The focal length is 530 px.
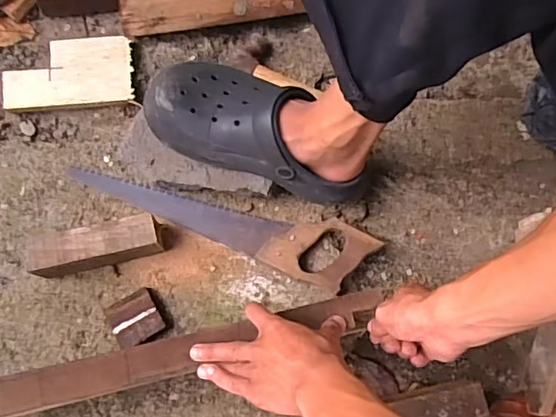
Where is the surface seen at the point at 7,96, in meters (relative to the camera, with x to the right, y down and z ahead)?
(-0.373, -0.154, 0.730)

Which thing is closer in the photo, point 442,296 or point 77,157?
point 442,296

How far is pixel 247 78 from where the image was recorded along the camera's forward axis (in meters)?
0.625

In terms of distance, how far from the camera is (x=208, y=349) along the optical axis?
545 millimetres

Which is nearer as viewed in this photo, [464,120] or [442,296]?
[442,296]

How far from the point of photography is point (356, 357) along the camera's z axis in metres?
0.688

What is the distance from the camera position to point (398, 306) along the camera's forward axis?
1.656ft

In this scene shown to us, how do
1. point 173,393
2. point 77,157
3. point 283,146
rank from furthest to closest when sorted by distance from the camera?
point 77,157, point 173,393, point 283,146

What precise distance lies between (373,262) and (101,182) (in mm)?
387

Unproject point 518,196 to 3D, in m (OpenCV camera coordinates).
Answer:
(0.338, -0.017, 0.745)

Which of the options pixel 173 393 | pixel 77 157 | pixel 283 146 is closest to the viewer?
pixel 283 146

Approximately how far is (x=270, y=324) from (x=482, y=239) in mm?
374

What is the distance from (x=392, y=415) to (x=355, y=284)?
1.239 ft

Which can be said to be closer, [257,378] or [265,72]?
[257,378]

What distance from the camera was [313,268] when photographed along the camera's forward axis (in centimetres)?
70.0

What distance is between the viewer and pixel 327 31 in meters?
0.481

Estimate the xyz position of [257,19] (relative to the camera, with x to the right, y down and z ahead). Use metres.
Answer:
(-0.030, -0.274, 0.768)

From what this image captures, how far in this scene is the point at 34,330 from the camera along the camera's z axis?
2.187 feet

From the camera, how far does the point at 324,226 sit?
0.690 metres

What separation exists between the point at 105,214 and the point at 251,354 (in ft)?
1.047

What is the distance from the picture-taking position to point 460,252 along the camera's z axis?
2.393ft

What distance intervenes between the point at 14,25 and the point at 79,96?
154mm

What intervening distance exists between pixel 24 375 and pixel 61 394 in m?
0.043
